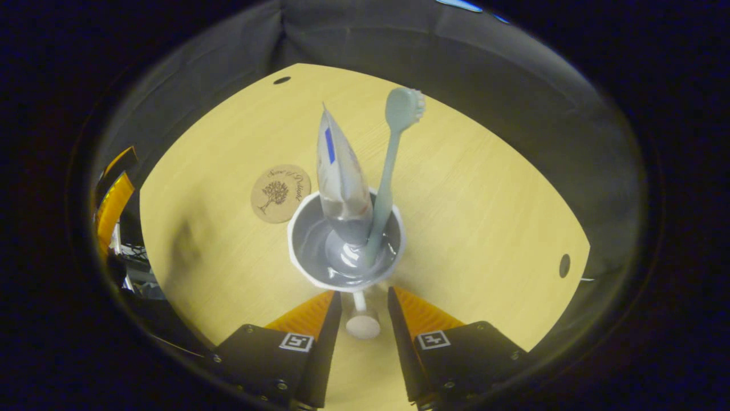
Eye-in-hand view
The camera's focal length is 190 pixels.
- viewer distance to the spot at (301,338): 2.5 in
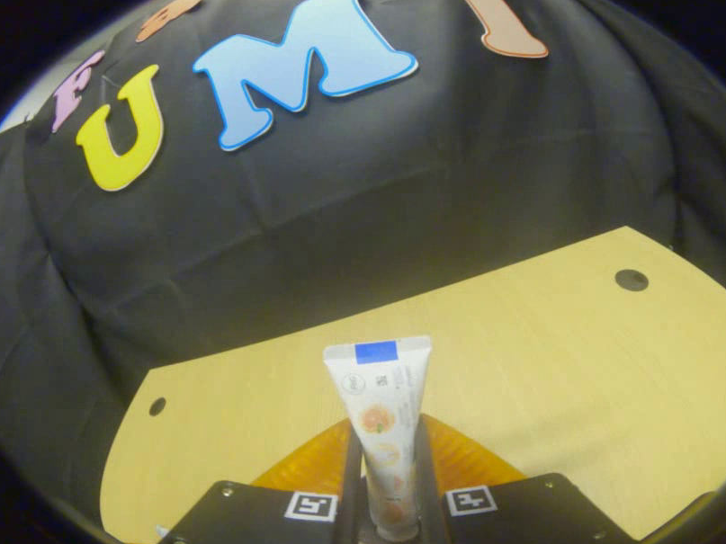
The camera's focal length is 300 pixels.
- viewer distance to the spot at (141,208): 17.6 in
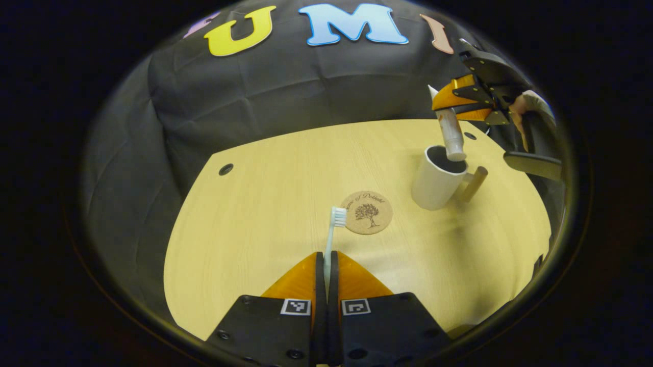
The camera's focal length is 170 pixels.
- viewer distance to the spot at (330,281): 3.6 in
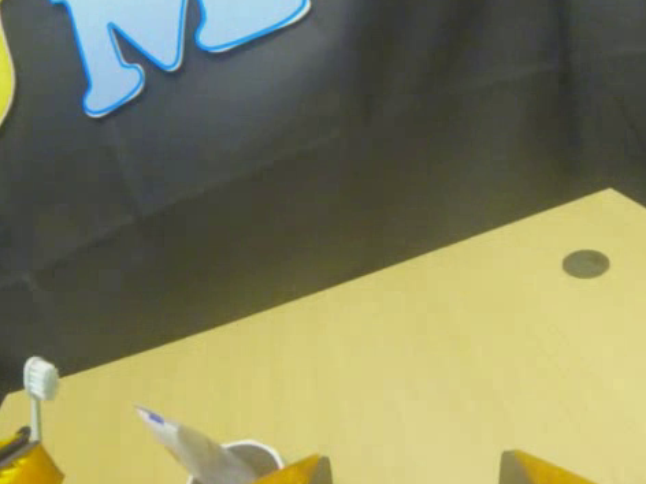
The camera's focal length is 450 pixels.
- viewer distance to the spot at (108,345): 27.2 in
